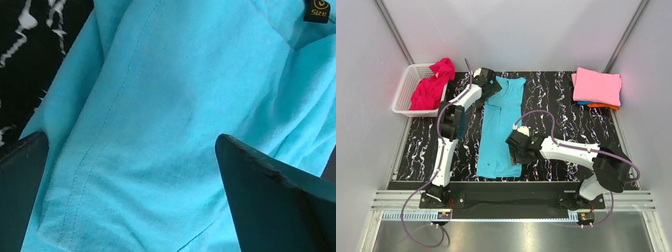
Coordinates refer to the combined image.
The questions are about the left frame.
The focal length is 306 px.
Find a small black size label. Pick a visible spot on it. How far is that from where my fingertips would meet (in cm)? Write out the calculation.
Where the fingertips would meet: pixel (129, 143), depth ≈ 14.9 cm
Small black size label: pixel (317, 8), depth ≈ 19.3 cm
Ahead = object depth − fingertip depth = 19.3 − 14.9 = 4.4 cm
Right of the fingertips ≈ 12.0 cm
Down from the fingertips ≈ -8.1 cm
Straight-line distance = √(ahead² + right² + down²) = √(4.4² + 12.0² + (-8.1)²) = 15.1 cm
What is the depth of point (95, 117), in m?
0.153
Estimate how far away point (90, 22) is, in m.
0.146
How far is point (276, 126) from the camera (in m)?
0.190
